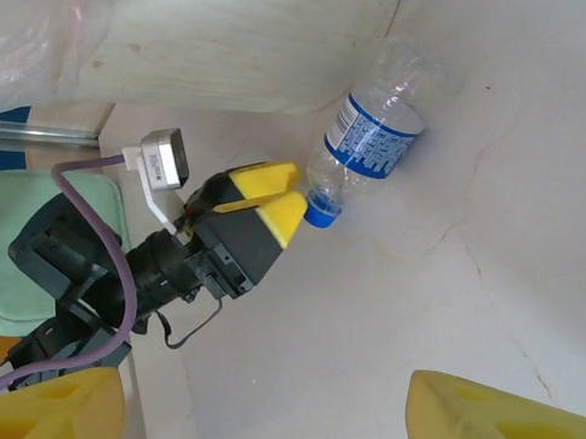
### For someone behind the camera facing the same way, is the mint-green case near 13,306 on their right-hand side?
no

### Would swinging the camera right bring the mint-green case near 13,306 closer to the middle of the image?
no

